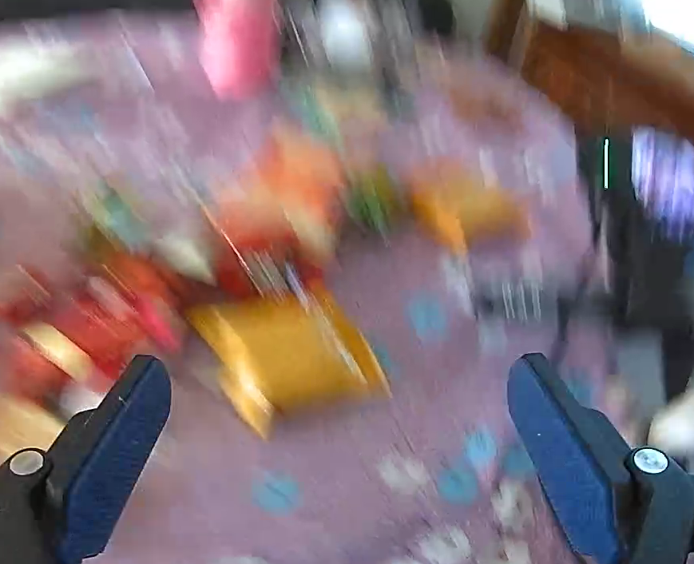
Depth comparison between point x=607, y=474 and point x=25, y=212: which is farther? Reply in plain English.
I'd go with point x=25, y=212.
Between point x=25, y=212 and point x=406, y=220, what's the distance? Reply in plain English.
roughly 11.4 inches
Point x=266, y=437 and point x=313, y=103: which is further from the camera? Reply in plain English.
point x=313, y=103
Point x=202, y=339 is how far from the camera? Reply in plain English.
That's 10.0 inches.
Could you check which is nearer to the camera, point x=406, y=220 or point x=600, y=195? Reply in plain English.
It's point x=600, y=195.
